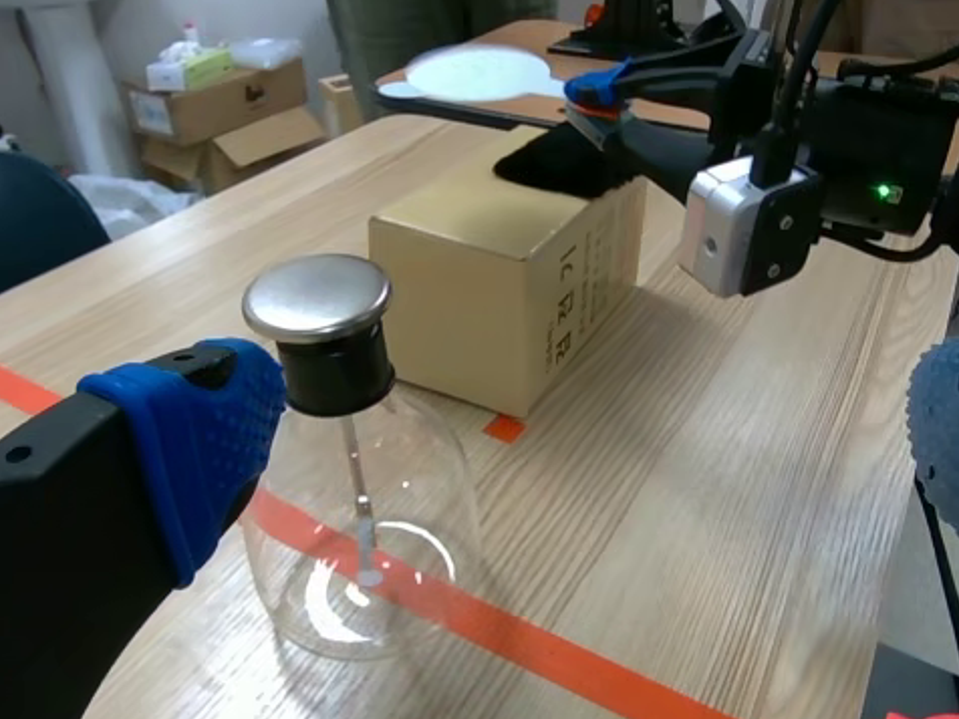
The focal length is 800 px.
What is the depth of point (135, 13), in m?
2.185
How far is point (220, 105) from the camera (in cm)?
214.7
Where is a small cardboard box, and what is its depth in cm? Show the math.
Pixel: (238, 99)
Opposite edges: (129, 119), (306, 93)
Size in pixels = sqrt((306 - 129)**2 + (119 - 93)**2) = 179 px
Physical size ~ 49.1 cm
Depth = focal length * physical size / size in pixels = 800 * 49.1 / 179 = 219.4 cm
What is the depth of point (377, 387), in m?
0.273
